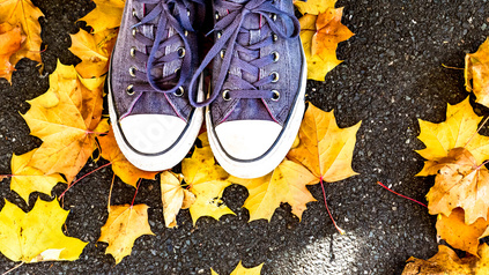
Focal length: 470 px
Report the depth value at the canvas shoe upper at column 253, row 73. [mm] approximately 523 millimeters
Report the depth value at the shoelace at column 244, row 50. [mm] approximately 521 millimeters
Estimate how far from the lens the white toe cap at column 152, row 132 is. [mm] approximately 526 millimeters
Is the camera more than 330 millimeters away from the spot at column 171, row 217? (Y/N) Y
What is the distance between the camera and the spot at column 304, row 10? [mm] approximately 571 millimeters
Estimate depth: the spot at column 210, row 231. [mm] approximately 585 millimeters
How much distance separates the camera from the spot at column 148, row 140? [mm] approximately 526 millimeters
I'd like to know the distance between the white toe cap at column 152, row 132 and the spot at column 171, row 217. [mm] approximately 121 millimeters
